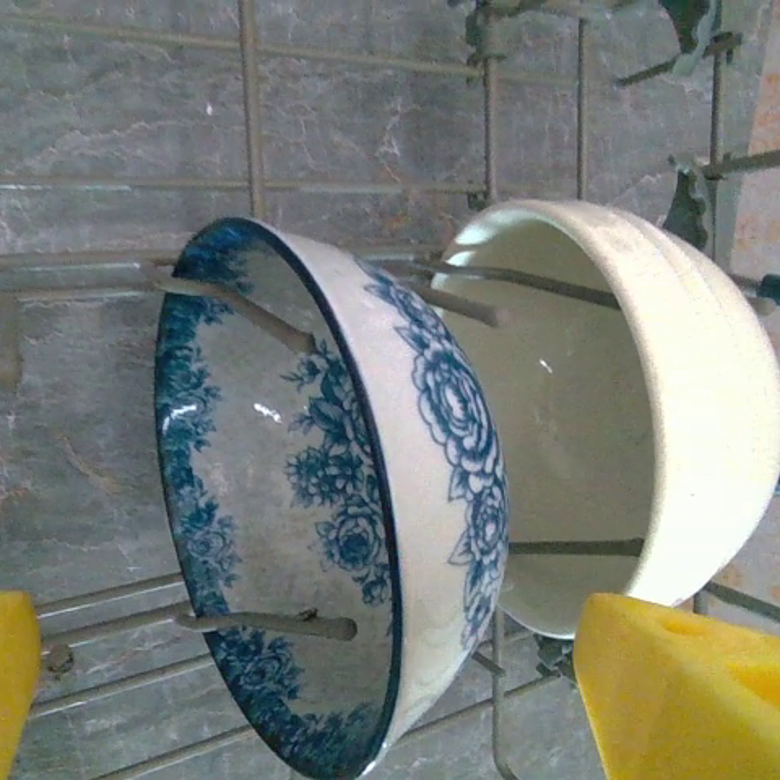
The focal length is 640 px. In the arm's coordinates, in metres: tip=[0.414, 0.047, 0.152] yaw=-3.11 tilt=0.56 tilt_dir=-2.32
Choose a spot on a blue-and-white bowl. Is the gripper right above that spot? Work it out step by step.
Blue-and-white bowl: pixel (333, 504)
Spot straight below the gripper: (167, 483)
Gap right in the image ~ 0.042 m
Gap up in the image ~ -0.004 m
Image right, in the arm's axes = (cos(yaw), sin(yaw)) = (cos(-3.11), sin(-3.11)) = (-1.000, -0.032)
Image up, in the arm's axes = (-sin(yaw), cos(yaw)) = (0.032, -1.000)
Move = gap right * image right + gap up * image up = 0.042 * (-1.000, -0.032) + (-0.004) * (0.032, -1.000) = (-0.042, 0.003) m
Target = tip + move = (0.414, 0.047) + (-0.042, 0.003) = (0.372, 0.050) m
Distance to move = sqrt((-0.042)**2 + 0.003**2) = 0.042 m
Lined up (within 0.02 m)? 0.042 >= 0.02, so no
